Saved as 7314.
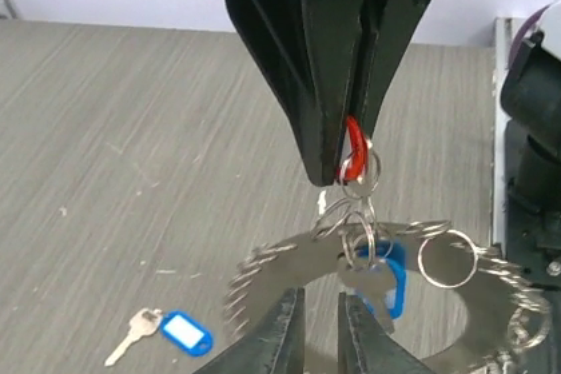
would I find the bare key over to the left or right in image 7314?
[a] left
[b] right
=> [a]
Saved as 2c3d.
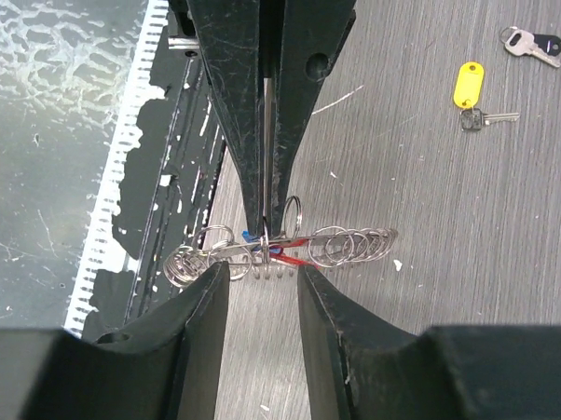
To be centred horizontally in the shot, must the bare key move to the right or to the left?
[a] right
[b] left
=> [b]
